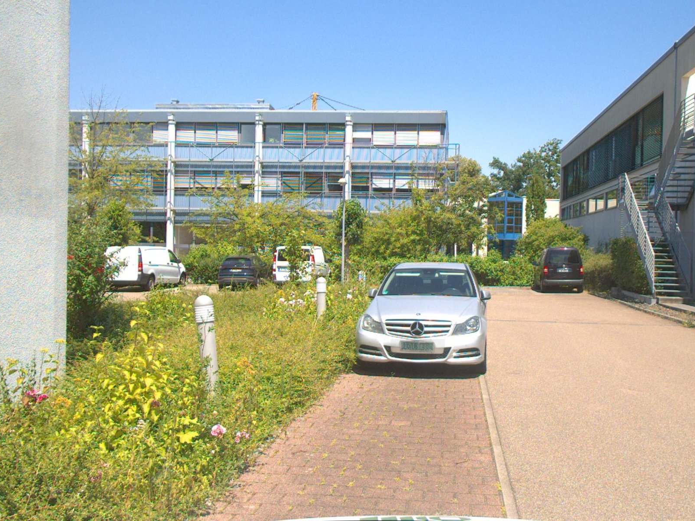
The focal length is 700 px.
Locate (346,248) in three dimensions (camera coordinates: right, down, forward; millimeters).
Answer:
(-53, -513, 31639)

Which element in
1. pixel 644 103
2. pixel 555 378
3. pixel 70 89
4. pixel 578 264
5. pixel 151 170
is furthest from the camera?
pixel 151 170

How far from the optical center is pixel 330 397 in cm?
779

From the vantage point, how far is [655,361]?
10688 millimetres

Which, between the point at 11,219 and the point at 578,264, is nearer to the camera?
the point at 11,219

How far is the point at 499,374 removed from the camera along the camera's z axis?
9.26 meters

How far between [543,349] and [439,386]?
4063mm

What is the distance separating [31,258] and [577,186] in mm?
45247

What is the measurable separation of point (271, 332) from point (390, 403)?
82.0 inches

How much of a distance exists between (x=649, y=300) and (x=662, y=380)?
1404 cm

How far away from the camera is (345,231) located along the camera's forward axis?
3121cm

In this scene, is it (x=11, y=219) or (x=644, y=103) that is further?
(x=644, y=103)

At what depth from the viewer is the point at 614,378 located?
908 centimetres

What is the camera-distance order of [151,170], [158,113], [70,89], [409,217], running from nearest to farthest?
[70,89] → [409,217] → [151,170] → [158,113]

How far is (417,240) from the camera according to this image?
35464 mm

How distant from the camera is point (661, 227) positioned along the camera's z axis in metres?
28.7

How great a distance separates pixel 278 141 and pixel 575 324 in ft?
129

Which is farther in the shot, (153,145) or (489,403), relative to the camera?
(153,145)

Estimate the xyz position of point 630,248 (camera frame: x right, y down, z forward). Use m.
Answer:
(9.91, -0.39, 24.12)

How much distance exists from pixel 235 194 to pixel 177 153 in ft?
35.8

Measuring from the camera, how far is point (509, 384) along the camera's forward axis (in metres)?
8.56

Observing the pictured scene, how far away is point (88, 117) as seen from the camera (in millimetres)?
40038

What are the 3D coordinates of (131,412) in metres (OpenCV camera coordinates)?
(-1.51, 1.02, 4.99)
